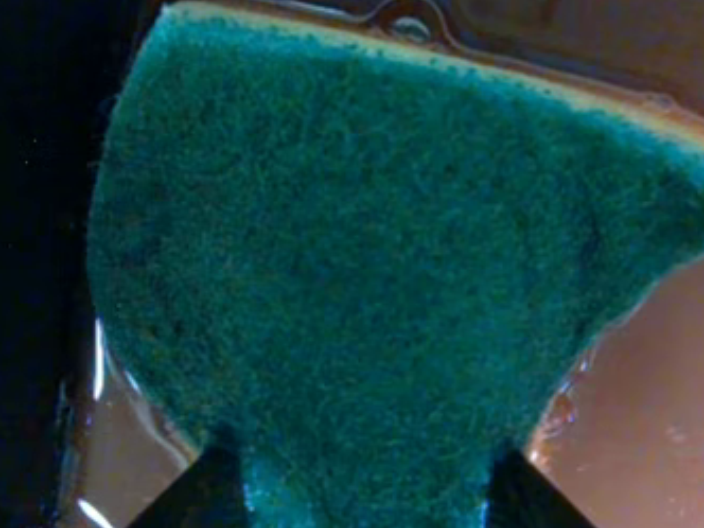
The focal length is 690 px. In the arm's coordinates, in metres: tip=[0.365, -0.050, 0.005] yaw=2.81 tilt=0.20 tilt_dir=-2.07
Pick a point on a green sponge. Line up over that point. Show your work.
Green sponge: pixel (393, 213)
Spot straight below the gripper: (357, 488)
Gap right in the picture ≈ 0.004 m
Gap up in the picture ≈ 0.041 m
Picture right, in the arm's axes = (cos(yaw), sin(yaw)) = (cos(2.81), sin(2.81)) = (-0.946, 0.326)
Picture up, in the arm's axes = (-sin(yaw), cos(yaw)) = (-0.326, -0.946)
Move = gap right × picture right + gap up × picture up = 0.004 × (-0.946, 0.326) + 0.041 × (-0.326, -0.946) = (-0.017, -0.037) m
New position = tip + move = (0.365, -0.050) + (-0.017, -0.037) = (0.348, -0.087) m
Distance to move = √((-0.017)² + (-0.037)²) = 0.041 m
Lined up to begin with (within 0.02 m)? 0.041 ≥ 0.02, so no
